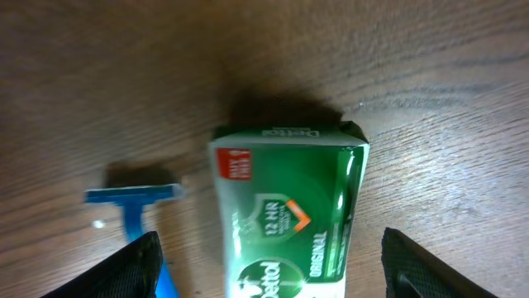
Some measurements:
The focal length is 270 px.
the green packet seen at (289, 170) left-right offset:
1 centimeter right
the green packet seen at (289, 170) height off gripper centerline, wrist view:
3 centimeters up
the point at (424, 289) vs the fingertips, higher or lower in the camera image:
lower
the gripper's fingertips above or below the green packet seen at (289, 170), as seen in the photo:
below
